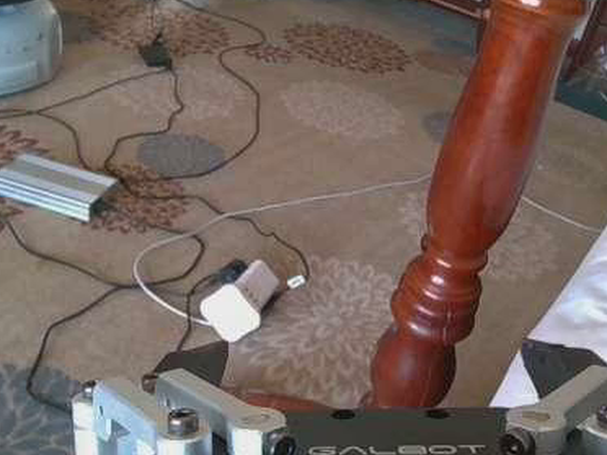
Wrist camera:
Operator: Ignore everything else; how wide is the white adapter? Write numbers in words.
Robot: Nine centimetres
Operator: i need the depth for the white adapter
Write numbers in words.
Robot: One hundred twenty-four centimetres
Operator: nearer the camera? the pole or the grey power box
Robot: The pole
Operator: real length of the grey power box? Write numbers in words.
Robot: Twenty-five centimetres
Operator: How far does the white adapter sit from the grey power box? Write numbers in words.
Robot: Fifty-nine centimetres
